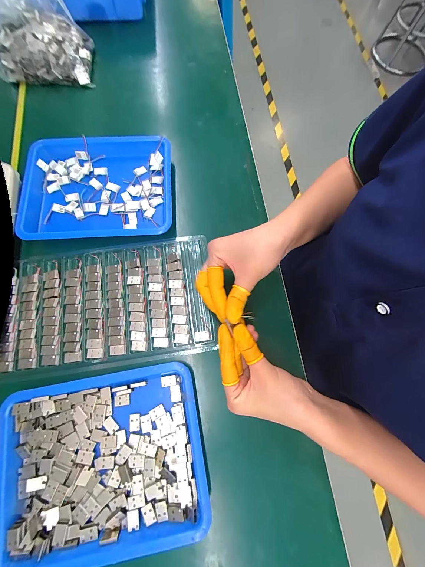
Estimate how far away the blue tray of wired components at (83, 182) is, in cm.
35.0
